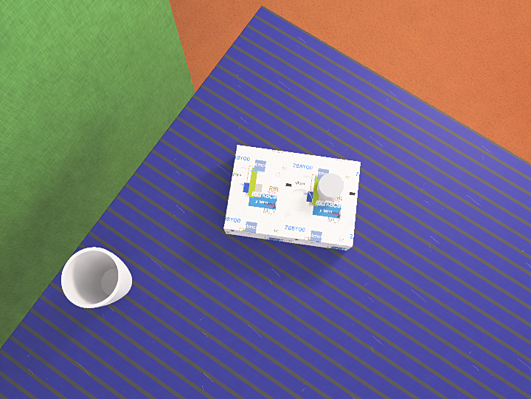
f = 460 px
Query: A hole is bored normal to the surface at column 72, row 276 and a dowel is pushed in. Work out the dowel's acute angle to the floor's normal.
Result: 85°.
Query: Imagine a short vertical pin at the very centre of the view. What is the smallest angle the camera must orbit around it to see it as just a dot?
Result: 14°.
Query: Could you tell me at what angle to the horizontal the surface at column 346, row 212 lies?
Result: 0°.
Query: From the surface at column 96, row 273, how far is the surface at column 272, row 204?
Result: 289 millimeters.
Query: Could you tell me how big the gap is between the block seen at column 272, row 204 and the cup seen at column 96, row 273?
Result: 153 millimeters.
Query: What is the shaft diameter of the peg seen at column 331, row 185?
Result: 38 millimeters.
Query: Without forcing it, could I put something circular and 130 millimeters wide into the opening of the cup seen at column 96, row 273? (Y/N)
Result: N.
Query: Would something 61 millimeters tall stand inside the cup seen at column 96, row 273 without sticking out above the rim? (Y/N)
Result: Y.
